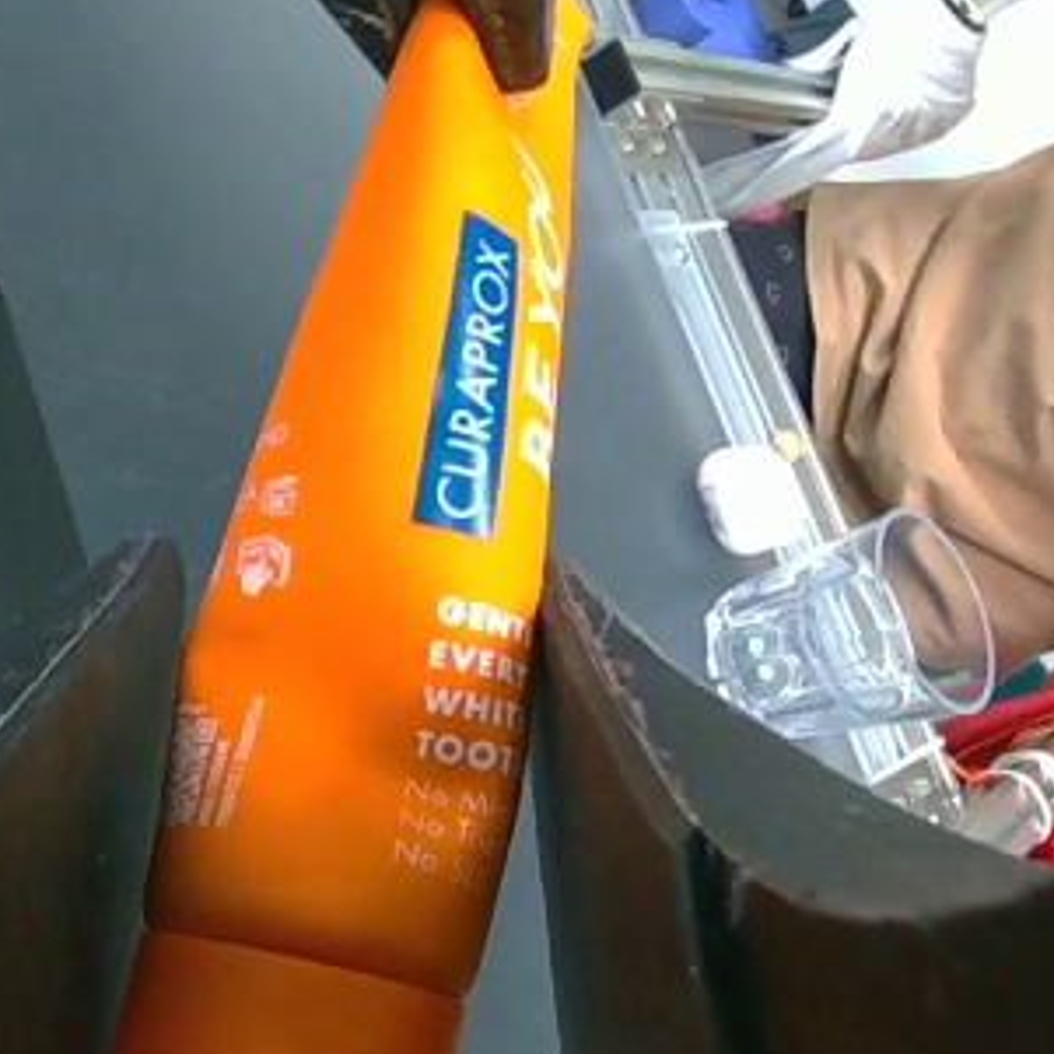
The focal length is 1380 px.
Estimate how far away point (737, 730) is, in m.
0.094
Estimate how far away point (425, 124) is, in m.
0.141
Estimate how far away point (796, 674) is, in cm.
58.0
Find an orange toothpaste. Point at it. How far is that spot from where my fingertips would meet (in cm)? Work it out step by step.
Where the fingertips would meet: at (342, 580), depth ~ 14.9 cm
Orange toothpaste: at (351, 702), depth ~ 12.1 cm
Forward = object depth - fingertip depth = 12.1 - 14.9 = -2.8 cm
Right of the fingertips ~ 0.2 cm
Down from the fingertips ~ 0.7 cm
Distance = sqrt(forward**2 + right**2 + down**2) = sqrt((-2.8)**2 + 0.2**2 + 0.7**2) = 2.9 cm
